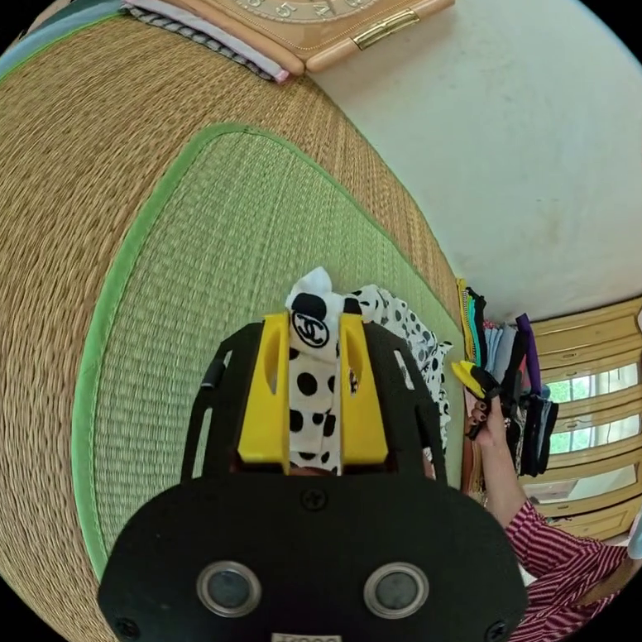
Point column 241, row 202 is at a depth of 194mm.
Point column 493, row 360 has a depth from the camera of 1140mm.
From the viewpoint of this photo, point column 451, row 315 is 804mm away.
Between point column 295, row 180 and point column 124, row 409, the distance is 283mm.
